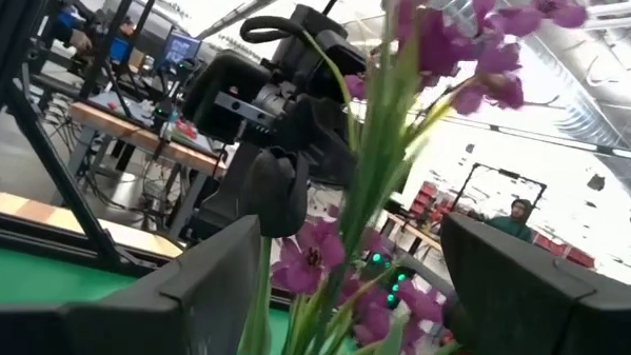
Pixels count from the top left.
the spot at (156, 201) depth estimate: 2.5 meters
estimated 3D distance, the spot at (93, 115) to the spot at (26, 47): 1.2 meters
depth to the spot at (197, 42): 3.0 meters
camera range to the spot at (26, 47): 0.4 meters
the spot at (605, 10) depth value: 2.5 meters
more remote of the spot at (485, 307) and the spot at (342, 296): the spot at (342, 296)
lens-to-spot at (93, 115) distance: 1.5 meters
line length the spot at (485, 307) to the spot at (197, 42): 3.3 meters
